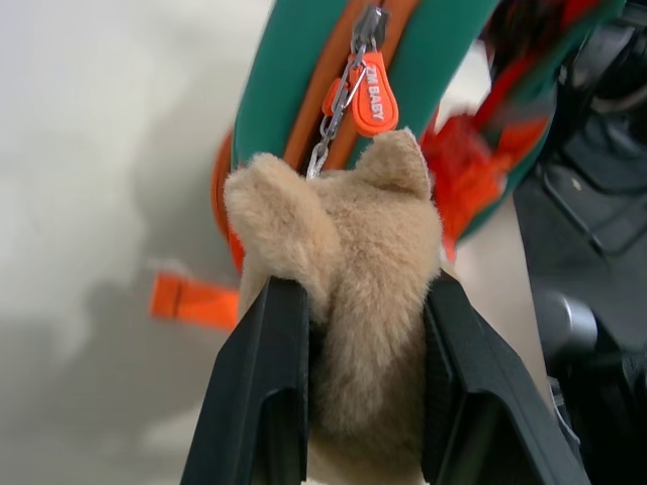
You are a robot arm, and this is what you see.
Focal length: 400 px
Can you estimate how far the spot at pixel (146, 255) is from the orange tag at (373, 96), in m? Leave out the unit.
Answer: 0.181
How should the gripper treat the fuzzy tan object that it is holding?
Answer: It should hold the object with gentle, steady pressure, as the plush material appears soft and easily compressed.
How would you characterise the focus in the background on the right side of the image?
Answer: Noticeably blurred and dark.
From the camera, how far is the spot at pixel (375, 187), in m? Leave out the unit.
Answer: 0.088
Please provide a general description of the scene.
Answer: A black two-fingered gripper holds a soft, tan, plush object above a pale surface. Beyond it is a green item with a brown zipper strip and an orange zipper pull, with further red and orange material nearby. The right side of the background is dark and cluttered.
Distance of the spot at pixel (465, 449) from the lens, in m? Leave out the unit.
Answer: 0.060
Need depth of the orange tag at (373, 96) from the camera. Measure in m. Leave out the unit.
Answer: 0.128
